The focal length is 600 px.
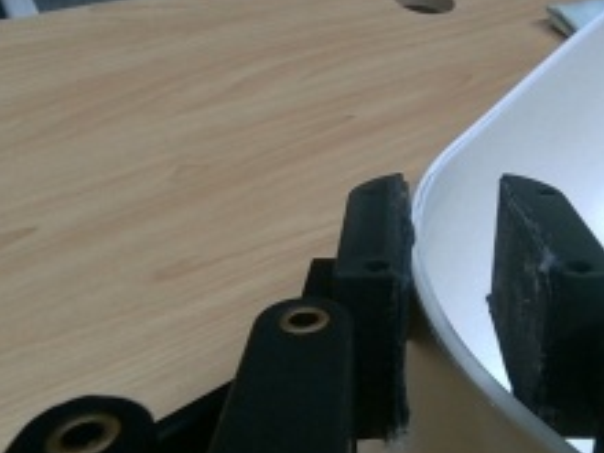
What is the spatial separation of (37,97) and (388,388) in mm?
337

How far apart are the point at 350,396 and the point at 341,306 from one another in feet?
0.06

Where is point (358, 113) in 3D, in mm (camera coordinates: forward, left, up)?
(357, -35, 68)

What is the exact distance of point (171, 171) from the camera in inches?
12.57

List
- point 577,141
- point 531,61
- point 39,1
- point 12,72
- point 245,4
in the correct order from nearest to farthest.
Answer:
point 577,141 → point 12,72 → point 531,61 → point 245,4 → point 39,1

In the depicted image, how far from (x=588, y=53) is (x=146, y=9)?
338 millimetres

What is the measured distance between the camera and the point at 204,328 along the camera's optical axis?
254 millimetres

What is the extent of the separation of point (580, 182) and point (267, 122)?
0.18m

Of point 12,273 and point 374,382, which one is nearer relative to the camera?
point 374,382

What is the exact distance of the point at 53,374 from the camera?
0.24 metres

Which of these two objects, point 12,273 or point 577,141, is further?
point 12,273

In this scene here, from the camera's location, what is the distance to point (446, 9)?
0.46 metres

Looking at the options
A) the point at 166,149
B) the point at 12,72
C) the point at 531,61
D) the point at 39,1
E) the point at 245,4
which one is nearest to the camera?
the point at 166,149

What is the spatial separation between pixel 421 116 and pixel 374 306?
297 millimetres

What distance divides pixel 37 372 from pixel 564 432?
0.691 ft

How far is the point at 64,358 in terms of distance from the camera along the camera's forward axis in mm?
245

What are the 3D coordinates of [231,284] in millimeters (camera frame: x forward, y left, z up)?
(269, 29, -25)

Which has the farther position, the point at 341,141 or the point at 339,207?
the point at 341,141

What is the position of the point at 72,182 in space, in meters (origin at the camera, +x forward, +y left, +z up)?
(0.313, 0.111, 0.022)

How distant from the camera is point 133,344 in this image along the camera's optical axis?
9.81 inches

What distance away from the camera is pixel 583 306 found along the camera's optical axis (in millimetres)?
72

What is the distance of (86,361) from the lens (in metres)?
0.24

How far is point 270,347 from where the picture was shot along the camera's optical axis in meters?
0.07
